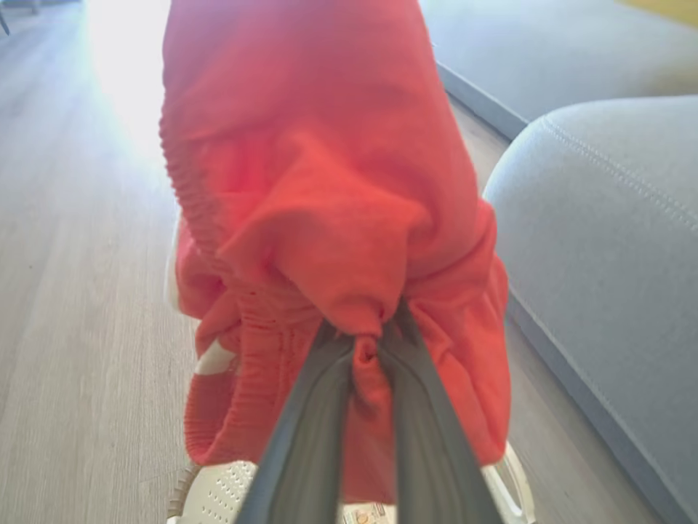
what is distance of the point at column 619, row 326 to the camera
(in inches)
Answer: 14.4 inches.
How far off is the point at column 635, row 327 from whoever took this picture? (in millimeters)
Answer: 346 millimeters.
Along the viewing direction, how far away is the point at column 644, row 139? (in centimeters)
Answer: 37.2 centimeters.
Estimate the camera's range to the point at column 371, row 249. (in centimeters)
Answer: 7.8 centimeters.
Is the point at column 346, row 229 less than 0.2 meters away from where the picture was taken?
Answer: Yep.
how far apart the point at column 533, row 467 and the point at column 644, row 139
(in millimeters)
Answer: 438 millimeters.
